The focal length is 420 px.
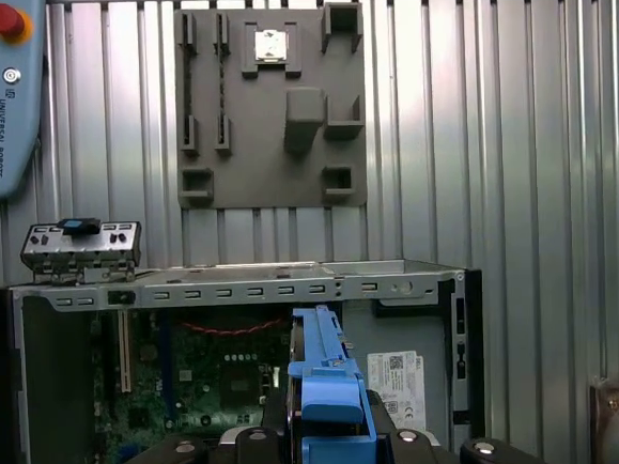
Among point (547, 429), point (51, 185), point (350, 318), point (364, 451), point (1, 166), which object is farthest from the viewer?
point (547, 429)

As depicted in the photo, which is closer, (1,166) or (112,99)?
(1,166)

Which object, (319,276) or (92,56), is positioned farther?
(92,56)

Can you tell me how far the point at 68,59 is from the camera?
462 millimetres

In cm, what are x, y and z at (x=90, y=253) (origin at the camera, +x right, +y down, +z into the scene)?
(-17.3, 1.7, 32.8)

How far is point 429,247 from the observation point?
484 millimetres

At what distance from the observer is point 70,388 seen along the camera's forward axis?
382 mm

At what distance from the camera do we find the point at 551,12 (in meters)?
0.50

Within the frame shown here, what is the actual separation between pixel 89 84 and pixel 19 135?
0.302ft

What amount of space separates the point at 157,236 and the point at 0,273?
0.581ft

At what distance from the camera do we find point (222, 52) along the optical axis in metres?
0.45

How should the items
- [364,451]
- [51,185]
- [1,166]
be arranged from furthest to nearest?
[51,185] > [1,166] > [364,451]

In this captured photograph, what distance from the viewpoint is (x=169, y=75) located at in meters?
0.47

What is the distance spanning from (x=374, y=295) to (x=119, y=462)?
0.34 meters

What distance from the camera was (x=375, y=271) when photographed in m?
0.46

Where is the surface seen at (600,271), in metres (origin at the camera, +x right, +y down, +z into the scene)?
(0.340, 0.046, 0.498)

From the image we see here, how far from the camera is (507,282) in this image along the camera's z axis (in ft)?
1.61

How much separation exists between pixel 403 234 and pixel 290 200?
0.13 metres

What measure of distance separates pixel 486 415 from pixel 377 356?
0.844ft

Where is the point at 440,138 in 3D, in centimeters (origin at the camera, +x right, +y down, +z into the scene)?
(14.9, -10.6, 48.7)

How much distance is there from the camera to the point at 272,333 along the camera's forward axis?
451 mm

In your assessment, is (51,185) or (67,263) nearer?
(67,263)

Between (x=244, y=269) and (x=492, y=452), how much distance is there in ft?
1.11
